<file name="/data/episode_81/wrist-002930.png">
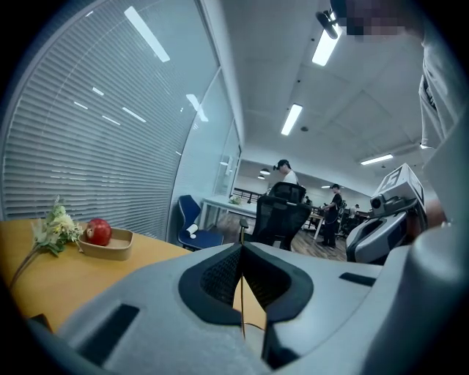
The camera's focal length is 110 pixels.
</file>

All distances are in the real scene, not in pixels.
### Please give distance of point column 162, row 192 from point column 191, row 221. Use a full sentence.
The direct distance between point column 162, row 192 and point column 191, row 221 works out to 0.48m.

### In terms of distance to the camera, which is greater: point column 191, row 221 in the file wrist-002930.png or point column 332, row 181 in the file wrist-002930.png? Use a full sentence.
Of the two, point column 191, row 221 in the file wrist-002930.png and point column 332, row 181 in the file wrist-002930.png, the farther is point column 332, row 181 in the file wrist-002930.png.

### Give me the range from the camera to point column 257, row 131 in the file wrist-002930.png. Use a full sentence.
The camera is separated from point column 257, row 131 in the file wrist-002930.png by 3.84m.

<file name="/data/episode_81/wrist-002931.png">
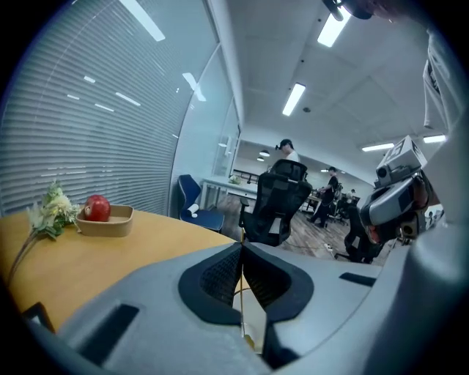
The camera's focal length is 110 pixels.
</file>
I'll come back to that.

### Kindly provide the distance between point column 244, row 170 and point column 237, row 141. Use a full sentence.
The 3D distance between point column 244, row 170 and point column 237, row 141 comes to 1.21m.

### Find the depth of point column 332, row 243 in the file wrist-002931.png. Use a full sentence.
Seen from the camera, point column 332, row 243 in the file wrist-002931.png lies at a depth of 1.76m.

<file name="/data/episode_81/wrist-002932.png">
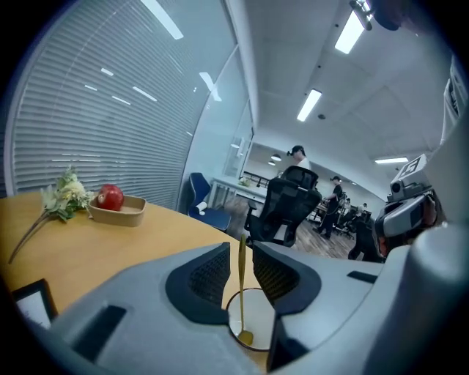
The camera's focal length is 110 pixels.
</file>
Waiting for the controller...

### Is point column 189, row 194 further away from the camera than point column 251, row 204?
No

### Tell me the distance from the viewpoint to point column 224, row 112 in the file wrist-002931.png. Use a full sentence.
Point column 224, row 112 in the file wrist-002931.png has a depth from the camera of 1.65m.

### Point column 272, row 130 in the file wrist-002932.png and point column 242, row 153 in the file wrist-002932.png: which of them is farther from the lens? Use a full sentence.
Of the pair point column 272, row 130 in the file wrist-002932.png and point column 242, row 153 in the file wrist-002932.png, the one farther out is point column 272, row 130 in the file wrist-002932.png.

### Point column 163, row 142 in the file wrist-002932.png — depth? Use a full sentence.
The camera sees point column 163, row 142 in the file wrist-002932.png at a depth of 0.63m.

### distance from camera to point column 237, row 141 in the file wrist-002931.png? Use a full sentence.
Point column 237, row 141 in the file wrist-002931.png lies at roughly 3.73m from the camera.

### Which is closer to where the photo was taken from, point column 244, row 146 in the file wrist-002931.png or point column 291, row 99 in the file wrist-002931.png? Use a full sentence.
Point column 244, row 146 in the file wrist-002931.png and point column 291, row 99 in the file wrist-002931.png differ in depth, and the closer of them is point column 291, row 99 in the file wrist-002931.png.

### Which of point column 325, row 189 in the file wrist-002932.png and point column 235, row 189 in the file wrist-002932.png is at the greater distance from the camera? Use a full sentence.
Of point column 325, row 189 in the file wrist-002932.png and point column 235, row 189 in the file wrist-002932.png, the more remote from the camera is point column 325, row 189 in the file wrist-002932.png.

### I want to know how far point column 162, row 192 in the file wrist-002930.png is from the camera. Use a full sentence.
Relative to the camera, point column 162, row 192 in the file wrist-002930.png sits at a depth of 0.79m.

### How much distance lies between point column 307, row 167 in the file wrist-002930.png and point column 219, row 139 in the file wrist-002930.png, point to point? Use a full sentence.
Point column 219, row 139 in the file wrist-002930.png lies at a distance from point column 307, row 167 in the file wrist-002930.png of about 3.59m.

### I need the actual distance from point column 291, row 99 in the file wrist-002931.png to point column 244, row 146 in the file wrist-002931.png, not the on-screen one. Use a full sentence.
Measured point to point, point column 291, row 99 in the file wrist-002931.png and point column 244, row 146 in the file wrist-002931.png are 2.52m apart.

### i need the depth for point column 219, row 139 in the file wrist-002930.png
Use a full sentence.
Point column 219, row 139 in the file wrist-002930.png is at a depth of 1.70m.

